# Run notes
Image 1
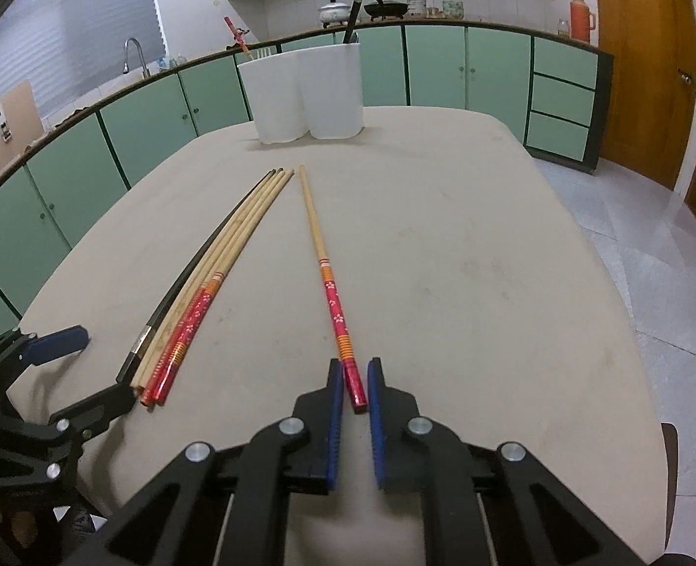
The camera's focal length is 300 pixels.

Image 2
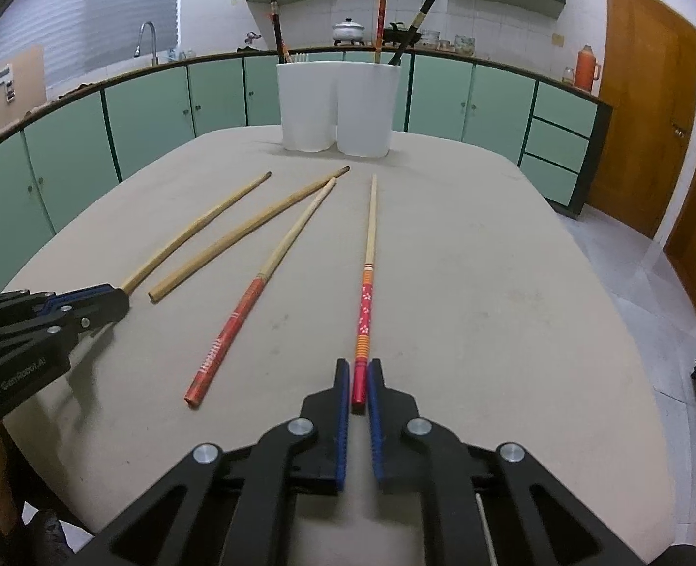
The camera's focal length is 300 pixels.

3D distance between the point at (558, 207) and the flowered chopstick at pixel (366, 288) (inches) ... 74.4
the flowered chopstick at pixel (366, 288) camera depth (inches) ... 6.5
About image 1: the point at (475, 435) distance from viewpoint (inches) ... 3.9
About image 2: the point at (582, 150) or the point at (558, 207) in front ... point at (582, 150)
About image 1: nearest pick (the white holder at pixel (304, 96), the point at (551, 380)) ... point at (551, 380)
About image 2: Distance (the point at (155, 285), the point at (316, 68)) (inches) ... 11.6
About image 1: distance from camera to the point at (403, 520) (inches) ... 3.2
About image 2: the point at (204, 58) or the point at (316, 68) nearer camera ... point at (316, 68)
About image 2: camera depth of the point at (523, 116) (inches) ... 51.2
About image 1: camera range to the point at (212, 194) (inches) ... 11.2
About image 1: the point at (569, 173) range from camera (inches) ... 50.9
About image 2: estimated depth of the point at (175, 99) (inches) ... 46.3
